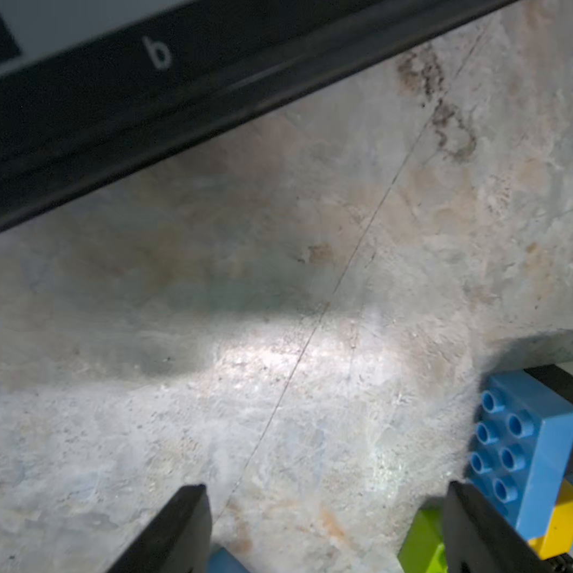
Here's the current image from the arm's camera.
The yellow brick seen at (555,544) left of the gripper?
no
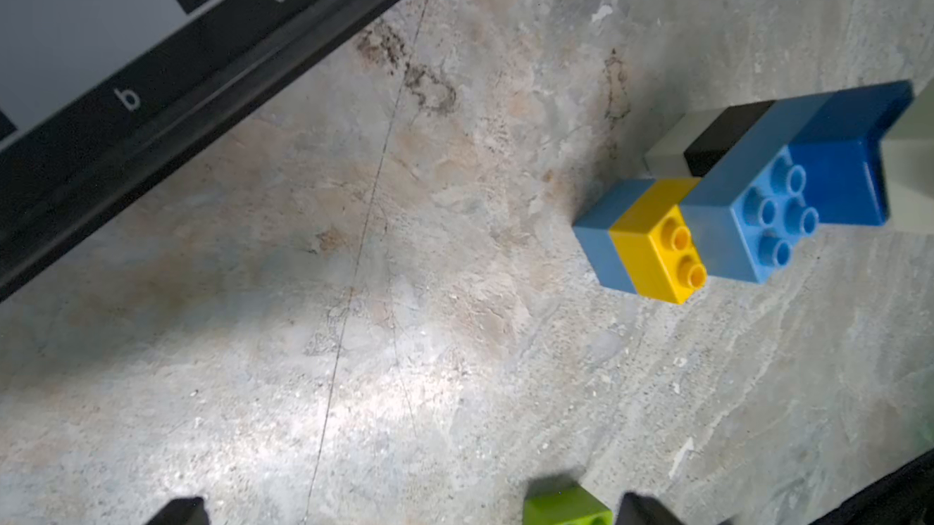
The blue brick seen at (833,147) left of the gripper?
no
